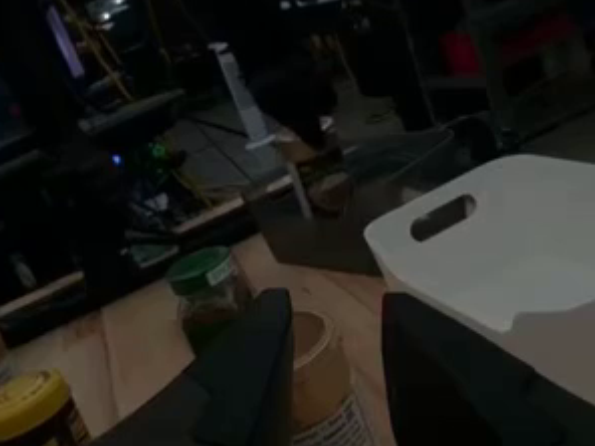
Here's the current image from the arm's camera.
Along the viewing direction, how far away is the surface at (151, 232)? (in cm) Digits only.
80.3
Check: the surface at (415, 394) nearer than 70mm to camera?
No.
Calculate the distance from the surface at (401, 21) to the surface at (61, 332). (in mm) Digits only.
3003
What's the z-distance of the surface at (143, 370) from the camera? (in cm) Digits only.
54.9
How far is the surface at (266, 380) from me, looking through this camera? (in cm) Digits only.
7.4
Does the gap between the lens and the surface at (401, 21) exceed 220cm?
Yes.
